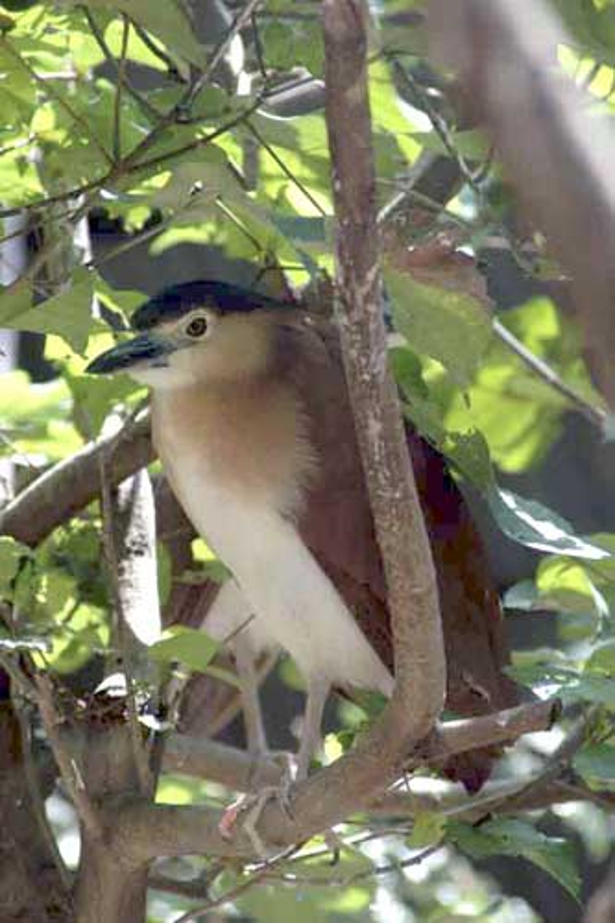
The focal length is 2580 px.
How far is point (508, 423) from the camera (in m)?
2.328
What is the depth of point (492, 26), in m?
0.947
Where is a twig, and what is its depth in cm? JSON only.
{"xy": [122, 624], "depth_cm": 189.7}
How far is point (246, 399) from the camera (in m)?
2.162
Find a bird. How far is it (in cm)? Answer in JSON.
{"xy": [301, 504], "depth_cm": 207.5}
